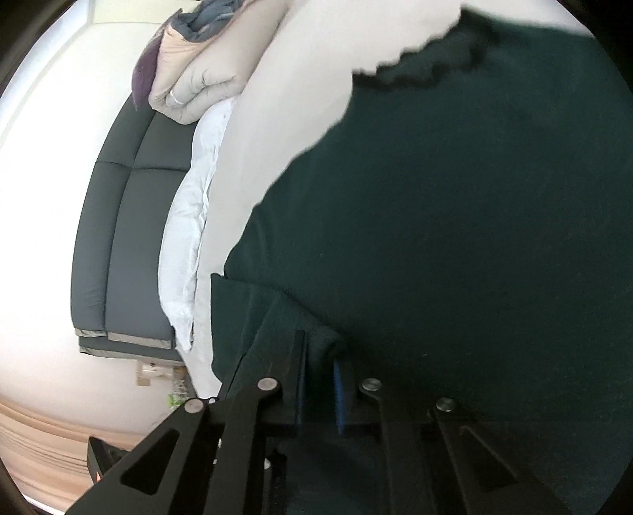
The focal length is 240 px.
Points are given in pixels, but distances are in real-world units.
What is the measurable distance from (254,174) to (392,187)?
0.977 ft

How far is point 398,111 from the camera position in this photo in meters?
0.12

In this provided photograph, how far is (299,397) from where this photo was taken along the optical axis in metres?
0.07

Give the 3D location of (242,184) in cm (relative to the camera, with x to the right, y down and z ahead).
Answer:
(-13.4, -15.9, 40.1)

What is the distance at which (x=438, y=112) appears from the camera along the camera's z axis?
3.84 inches

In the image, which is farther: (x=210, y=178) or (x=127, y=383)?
(x=127, y=383)

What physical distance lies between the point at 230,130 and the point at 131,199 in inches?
25.85

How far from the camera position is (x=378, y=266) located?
120mm

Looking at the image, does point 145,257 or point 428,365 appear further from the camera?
point 145,257

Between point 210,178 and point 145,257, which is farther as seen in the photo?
point 145,257

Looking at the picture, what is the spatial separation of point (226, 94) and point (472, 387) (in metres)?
1.04

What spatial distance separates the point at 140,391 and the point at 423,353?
169.5cm

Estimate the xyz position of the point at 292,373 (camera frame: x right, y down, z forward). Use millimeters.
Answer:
(-9, 36, 82)

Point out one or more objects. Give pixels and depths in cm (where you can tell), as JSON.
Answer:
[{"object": "white pillow", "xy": [190, 237], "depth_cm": 70.4}, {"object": "dark grey headboard", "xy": [126, 221], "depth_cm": 85.5}, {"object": "dark green sweater", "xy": [474, 221]}]

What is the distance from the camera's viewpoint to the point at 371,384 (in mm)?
77

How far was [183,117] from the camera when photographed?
88.1 cm

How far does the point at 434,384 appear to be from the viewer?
0.09 meters

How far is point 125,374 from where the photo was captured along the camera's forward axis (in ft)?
3.40
